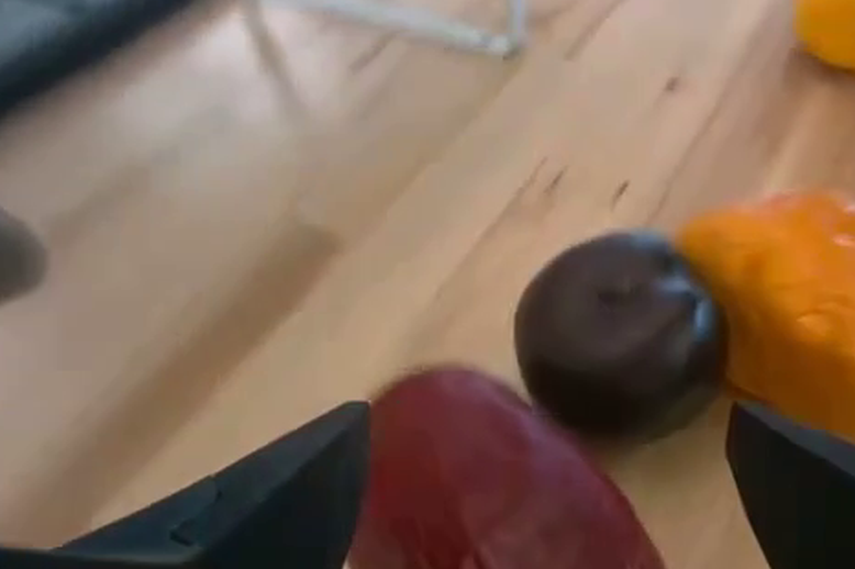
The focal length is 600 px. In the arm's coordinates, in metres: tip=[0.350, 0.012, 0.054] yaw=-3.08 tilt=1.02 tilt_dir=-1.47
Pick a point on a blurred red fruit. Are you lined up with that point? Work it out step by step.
Blurred red fruit: pixel (501, 522)
Where the gripper would land, going straight down: (560, 466)
Gap right in the image ≈ -0.012 m
Gap up in the image ≈ -0.012 m
Image right, in the arm's axes = (cos(yaw), sin(yaw)) = (cos(-3.08), sin(-3.08)) = (-0.998, -0.062)
Image up, in the arm's axes = (-sin(yaw), cos(yaw)) = (0.062, -0.998)
Move = gap right × image right + gap up × image up = -0.012 × (-0.998, -0.062) + (-0.012) × (0.062, -0.998) = (0.011, 0.013) m
Target = tip + move = (0.350, 0.012) + (0.011, 0.013) = (0.361, 0.025) m
Length of the move = √(0.011² + 0.013²) = 0.017 m
Lined up (within 0.02 m)? 0.017 < 0.02, so yes
